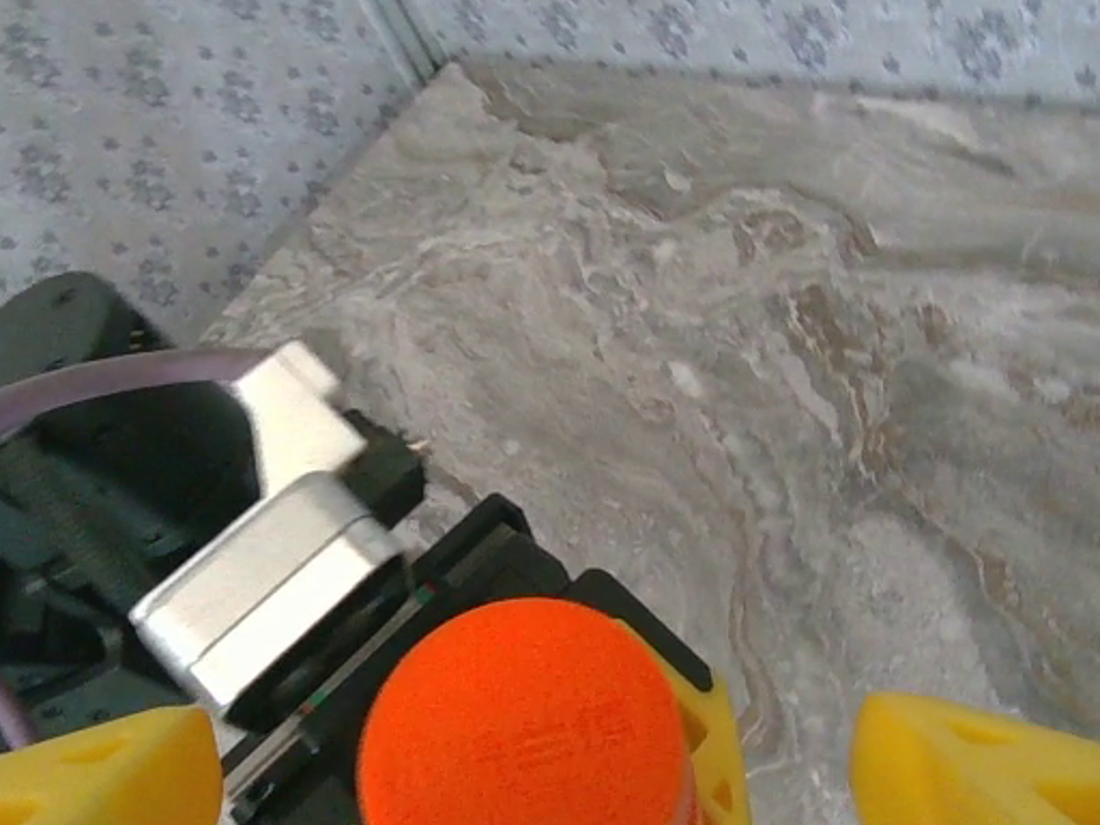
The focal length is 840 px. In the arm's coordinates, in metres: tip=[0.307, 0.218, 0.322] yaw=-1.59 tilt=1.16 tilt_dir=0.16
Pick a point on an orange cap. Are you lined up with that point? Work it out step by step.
Orange cap: pixel (529, 785)
Where the gripper would land if lowered vertically: (615, 805)
Gap right in the image ≈ -0.012 m
Gap up in the image ≈ 0.003 m
Image right, in the arm's axes = (cos(yaw), sin(yaw)) = (cos(-1.59), sin(-1.59)) = (-0.019, -1.000)
Image up, in the arm's axes = (-sin(yaw), cos(yaw)) = (1.000, -0.019)
Move = gap right * image right + gap up * image up = -0.012 * (-0.019, -1.000) + 0.003 * (1.000, -0.019) = (0.003, 0.012) m
Goal = tip + move = (0.307, 0.218) + (0.003, 0.012) = (0.310, 0.230) m
Length of the move = sqrt(0.003^2 + 0.012^2) = 0.012 m
Lined up (within 0.02 m)? 0.012 < 0.02, so yes
